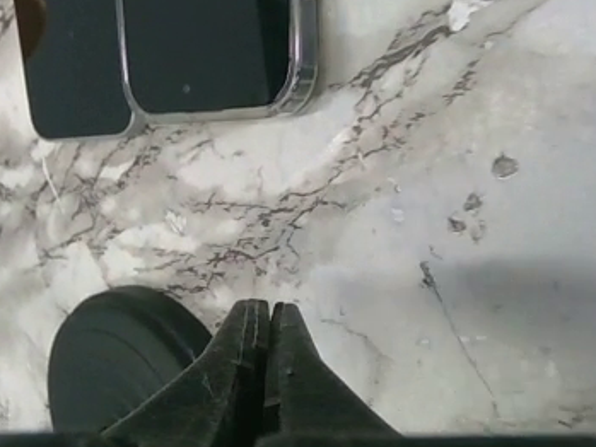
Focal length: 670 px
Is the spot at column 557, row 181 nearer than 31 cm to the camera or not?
yes

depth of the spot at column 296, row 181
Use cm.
approximately 19.7 cm

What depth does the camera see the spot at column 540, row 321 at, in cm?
approximately 15.6 cm

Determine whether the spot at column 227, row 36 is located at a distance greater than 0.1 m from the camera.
yes

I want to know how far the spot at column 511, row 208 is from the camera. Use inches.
approximately 6.2 in

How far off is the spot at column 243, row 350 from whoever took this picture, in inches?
approximately 4.3 in

